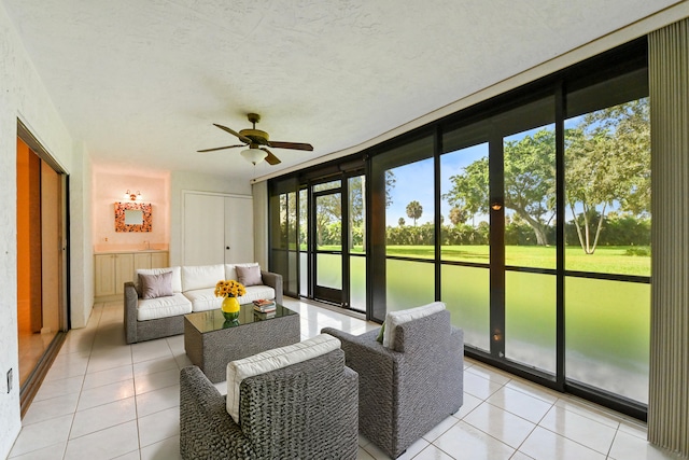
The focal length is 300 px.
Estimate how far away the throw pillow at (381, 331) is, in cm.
197.8
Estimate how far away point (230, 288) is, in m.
3.137
